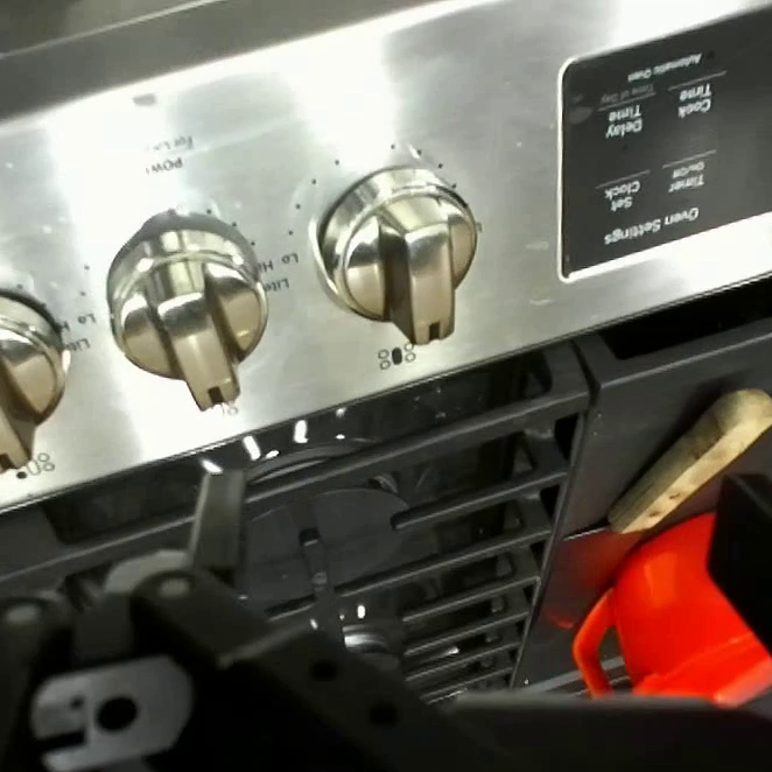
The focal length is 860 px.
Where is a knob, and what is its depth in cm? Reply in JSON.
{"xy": [401, 229], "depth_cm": 26.3}
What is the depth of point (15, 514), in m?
0.33
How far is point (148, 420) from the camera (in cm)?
32.0
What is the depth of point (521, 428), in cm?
36.0
